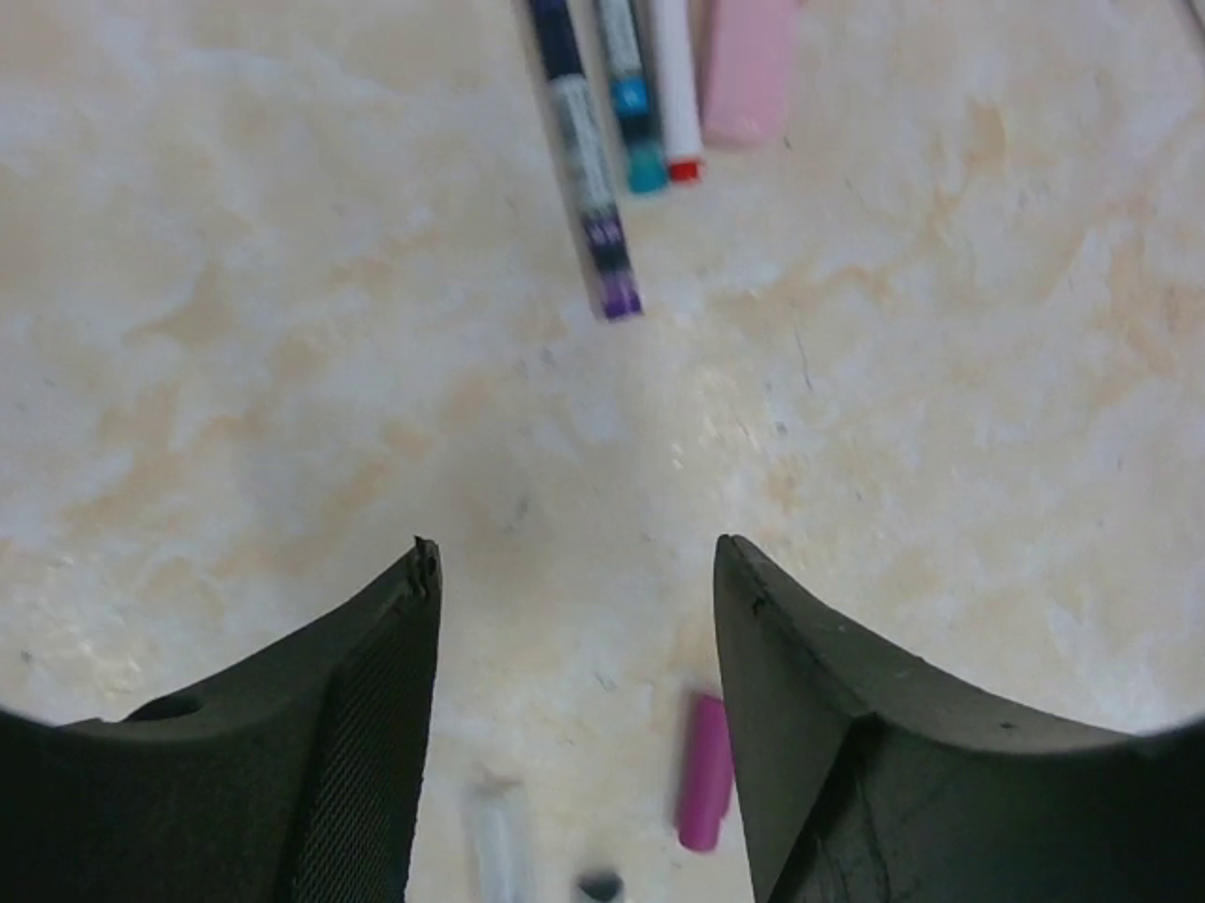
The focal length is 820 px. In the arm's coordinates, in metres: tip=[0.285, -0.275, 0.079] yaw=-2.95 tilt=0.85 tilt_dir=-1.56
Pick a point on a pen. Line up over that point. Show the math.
Pen: at (550, 47)
Where the gripper would land: (534, 517)
Error right in the image ≈ 0.002 m
Error up in the image ≈ 0.116 m
Image right, in the arm's axes = (cos(yaw), sin(yaw)) = (cos(-2.95), sin(-2.95)) = (-0.982, -0.190)
Image up, in the arm's axes = (-sin(yaw), cos(yaw)) = (0.190, -0.982)
Move = error right · image right + error up · image up = 0.002 · (-0.982, -0.190) + 0.116 · (0.190, -0.982) = (0.020, -0.114) m
Goal = tip + move = (0.285, -0.275) + (0.020, -0.114) = (0.305, -0.389) m
Length of the move = √(0.020² + (-0.114)²) = 0.116 m
Lined up before the move (within 0.02 m)? 0.116 ≥ 0.02, so no
